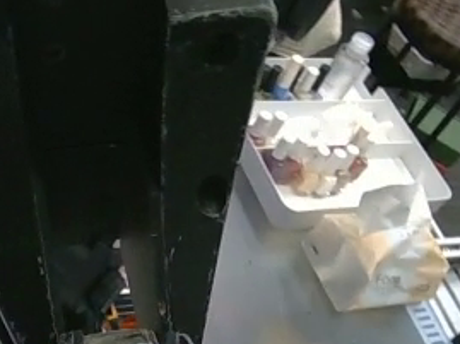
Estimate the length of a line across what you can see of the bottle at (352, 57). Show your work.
Physical size: about 9.2 cm
Opposite edges: (332, 99), (364, 33)
Size in pixels = sqrt((364 - 332)^2 + (99 - 33)^2) = 73 px
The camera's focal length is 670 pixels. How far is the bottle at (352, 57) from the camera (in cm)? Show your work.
Depth = focal length * physical size / size in pixels = 670 * 9.2 / 73 = 84.4 cm
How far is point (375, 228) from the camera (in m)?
0.716
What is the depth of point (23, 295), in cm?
15.2
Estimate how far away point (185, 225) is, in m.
0.153
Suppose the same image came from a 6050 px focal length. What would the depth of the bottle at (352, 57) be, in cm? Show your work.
Depth = focal length * physical size / size in pixels = 6050 * 9.2 / 73 = 762.5 cm
